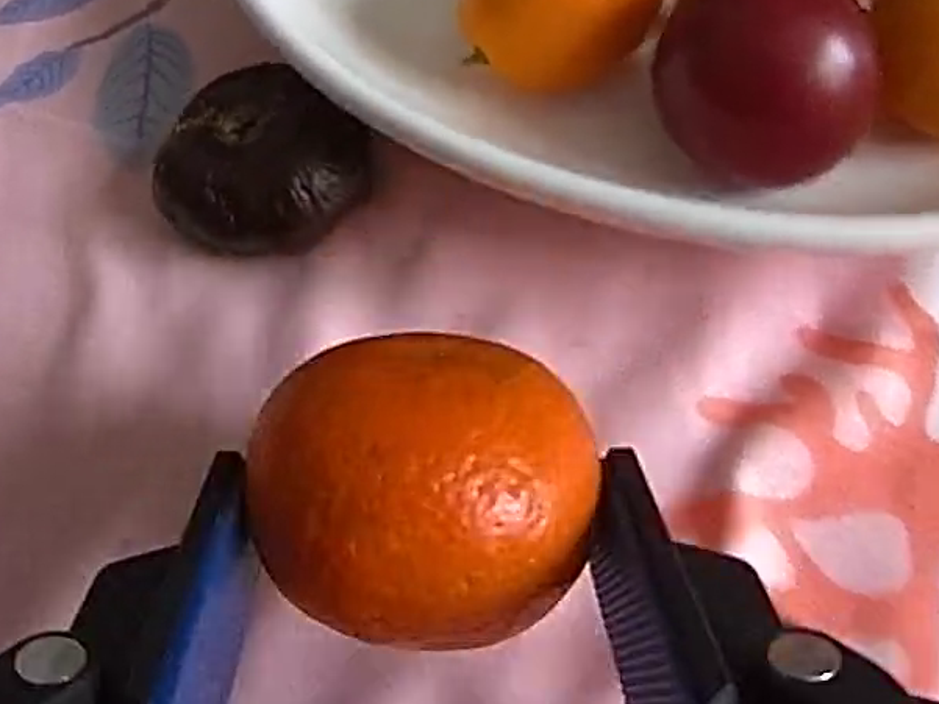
Which would be the incorrect pick if the instruction was 'take the one on the left in this view', the dark fruit at (761, 56) or the orange at (424, 480)? Format: JSON
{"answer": "the dark fruit"}

Suppose the orange at (424, 480) is moved to where the dark fruit at (761, 56) now sits. Which way does it go in the image, right or left? Format: JSON
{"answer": "right"}

In a NumPy image array indexed as img[row, col] with row 0 at the top, is the row index of the orange at (424, 480) smaller than that of the dark fruit at (761, 56)? Format: JSON
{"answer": "no"}

